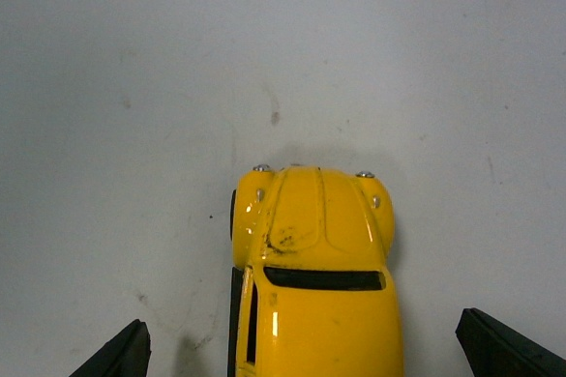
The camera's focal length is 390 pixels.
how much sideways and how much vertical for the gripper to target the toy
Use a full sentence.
Pointing the fingers straight at the toy calls for a shift of 0.3 in to the right and 0.3 in up.
